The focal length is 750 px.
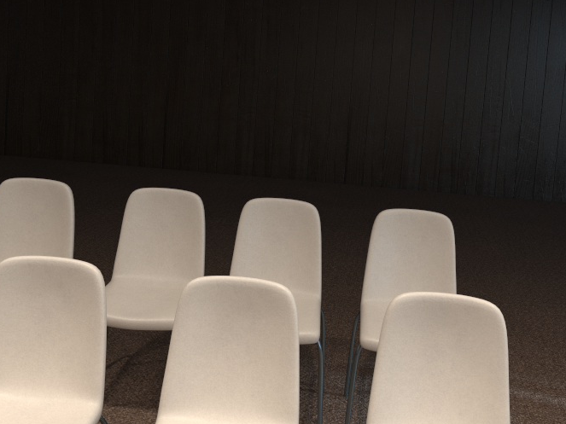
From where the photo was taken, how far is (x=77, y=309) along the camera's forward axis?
250 cm

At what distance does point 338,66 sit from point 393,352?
6.32 metres

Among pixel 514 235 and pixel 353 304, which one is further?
pixel 514 235

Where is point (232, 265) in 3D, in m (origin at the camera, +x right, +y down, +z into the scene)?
(-0.23, 0.24, 3.55)

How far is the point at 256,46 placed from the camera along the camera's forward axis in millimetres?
8403

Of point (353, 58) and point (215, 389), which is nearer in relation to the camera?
point (215, 389)

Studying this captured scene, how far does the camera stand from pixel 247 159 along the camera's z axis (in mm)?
8710

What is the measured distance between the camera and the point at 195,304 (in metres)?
2.40

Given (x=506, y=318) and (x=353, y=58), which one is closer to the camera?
(x=506, y=318)

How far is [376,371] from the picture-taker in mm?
2389

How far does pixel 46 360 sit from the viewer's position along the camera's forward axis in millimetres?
2521

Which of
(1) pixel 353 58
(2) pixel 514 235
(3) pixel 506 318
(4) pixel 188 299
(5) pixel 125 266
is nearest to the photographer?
(4) pixel 188 299

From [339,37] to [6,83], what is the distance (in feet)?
13.0

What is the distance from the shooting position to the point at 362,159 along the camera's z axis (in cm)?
856

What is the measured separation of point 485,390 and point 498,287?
310 cm

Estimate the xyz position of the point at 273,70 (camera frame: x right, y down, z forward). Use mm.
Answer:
(-109, -1615, 8440)

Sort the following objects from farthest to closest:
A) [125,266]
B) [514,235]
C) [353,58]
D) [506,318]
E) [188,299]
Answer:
[353,58] > [514,235] > [506,318] > [125,266] > [188,299]

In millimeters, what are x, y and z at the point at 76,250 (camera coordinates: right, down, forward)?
(-1501, 269, 5585)

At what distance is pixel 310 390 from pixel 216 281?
147cm

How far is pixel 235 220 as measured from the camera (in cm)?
671

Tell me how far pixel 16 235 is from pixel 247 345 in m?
1.72

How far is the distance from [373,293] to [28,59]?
6.62m

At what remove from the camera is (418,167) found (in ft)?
27.9
